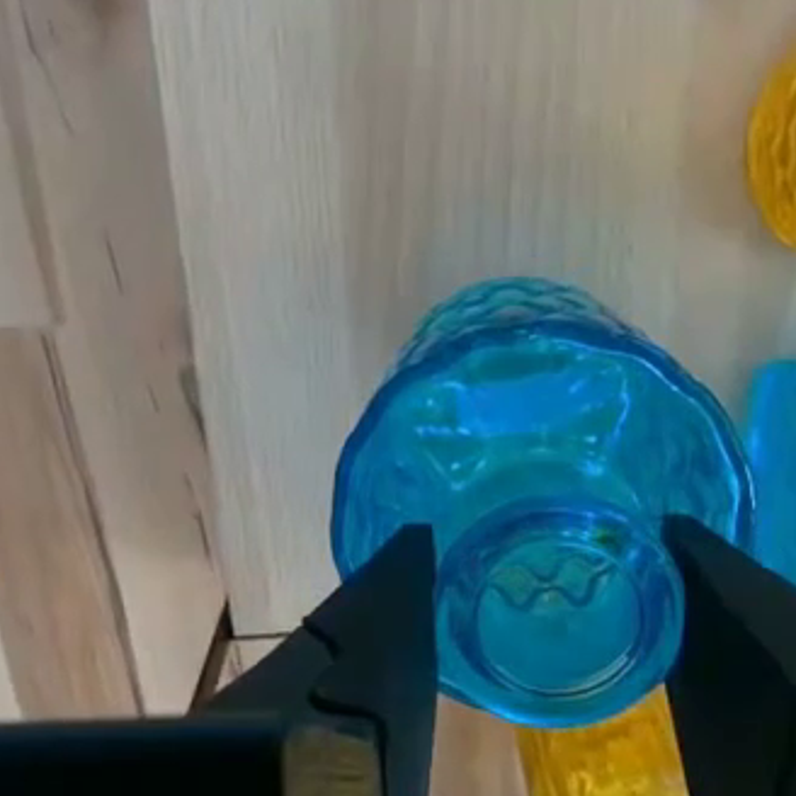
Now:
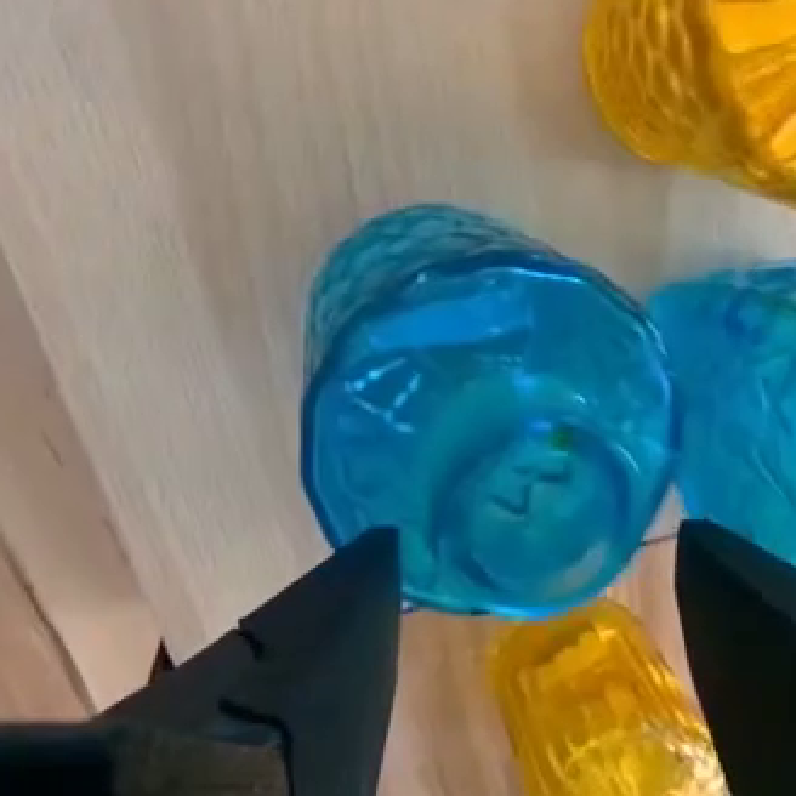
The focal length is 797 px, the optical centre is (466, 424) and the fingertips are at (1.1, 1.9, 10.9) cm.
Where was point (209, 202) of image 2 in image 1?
[374, 205]
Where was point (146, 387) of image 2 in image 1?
[273, 361]
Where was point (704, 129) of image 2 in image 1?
out of view
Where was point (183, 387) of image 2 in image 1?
[306, 368]
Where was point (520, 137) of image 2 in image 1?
[672, 197]
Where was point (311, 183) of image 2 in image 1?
[471, 205]
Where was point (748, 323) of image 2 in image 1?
out of view
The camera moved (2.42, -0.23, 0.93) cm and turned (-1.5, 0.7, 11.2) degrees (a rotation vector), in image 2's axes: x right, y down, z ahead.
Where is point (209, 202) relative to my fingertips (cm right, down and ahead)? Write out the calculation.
In image 1: (374, 205)
Lens distortion: small
Without the rotation = (374, 205) rotated by (1.5, -0.7, -11.2) degrees = (320, 205)
Parallax in x = 320 - 209 = 111 px
Pixels from centre = 320 - 466 = -146 px
Depth = (focal length * move right - pixels from centre * move ahead) / parallax = (797 * 2.42 - (-146) * 0.93) / 111 = (1928.74 - (-135.78)) / 111 = 2064.52 / 111 = 18.6 cm
Right of the camera = (x - centre x) * depth / focal length = (209 - 466) * 18.6 / 797 = -6.0 cm
Down from the camera = (y - centre y) * depth / focal length = (202 - 424) * 18.6 / 797 = -5.2 cm
From the fingertips = (right, down, depth) - fingertips = (-6.0, -5.2, 18.6) - (1.1, 1.9, 10.9) = (-7.1, -7.1, 7.7) cm
If I closed now, would that point be between the fingertips? no
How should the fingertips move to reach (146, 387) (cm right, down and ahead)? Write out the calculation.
In image 1: (273, 361)
Lens distortion: small
Without the rotation = (273, 361) rotated by (1.5, -0.7, -11.2) degrees = (252, 380)
Parallax in x = 252 - 146 = 106 px
Pixels from centre = 252 - 466 = -214 px
Depth = (focal length * move right - pixels from centre * move ahead) / parallax = (797 * 2.42 - (-214) * 0.93) / 106 = (1928.74 - (-199.02)) / 106 = 2127.76 / 106 = 20.1 cm
Right of the camera = (x - centre x) * depth / focal length = (146 - 466) * 20.1 / 797 = -8.1 cm
Down from the camera = (y - centre y) * depth / focal length = (387 - 424) * 20.1 / 797 = -0.9 cm
From the fingertips = (right, down, depth) - fingertips = (-8.1, -0.9, 20.1) - (1.1, 1.9, 10.9) = (-9.2, -2.8, 9.2) cm
If I closed now, would that point be between the fingertips? no
